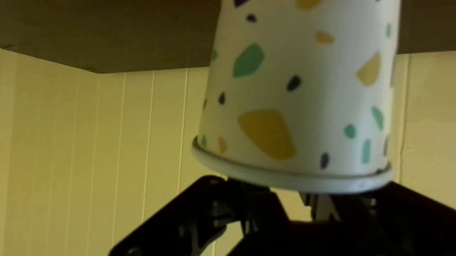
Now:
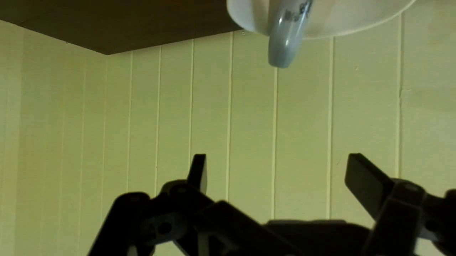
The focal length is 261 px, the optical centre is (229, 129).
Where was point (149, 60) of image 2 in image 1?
[143, 82]
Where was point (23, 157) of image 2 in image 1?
[15, 165]
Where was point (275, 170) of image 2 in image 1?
hidden
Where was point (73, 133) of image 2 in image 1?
[65, 147]
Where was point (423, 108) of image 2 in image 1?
[425, 172]
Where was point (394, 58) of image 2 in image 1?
[397, 113]
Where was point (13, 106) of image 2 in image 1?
[7, 112]
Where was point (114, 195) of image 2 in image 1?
[102, 216]
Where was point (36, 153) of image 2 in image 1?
[28, 163]
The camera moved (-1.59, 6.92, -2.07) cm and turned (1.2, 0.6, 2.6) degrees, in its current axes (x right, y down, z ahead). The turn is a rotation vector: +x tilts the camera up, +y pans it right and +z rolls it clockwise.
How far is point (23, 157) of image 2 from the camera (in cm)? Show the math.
Same point in image 1: (15, 165)
Lens distortion: small
With the camera's turn undone = (15, 165) rotated by (-1.2, -0.6, -2.6) degrees = (12, 181)
Shift in y = 181 - 157 = 24 px
Pixels from centre = 181 - 129 = 52 px
Depth = (focal length · move down - pixels from centre · move ahead) / shift = (261 · 6.92 - 52 · (-2.07)) / 24 = (1806.12 - (-107.64)) / 24 = 1913.76 / 24 = 79.7 cm
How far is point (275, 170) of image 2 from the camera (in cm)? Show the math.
Same point in image 1: hidden, so can't triangulate
Estimated depth ≈ 40.5 cm
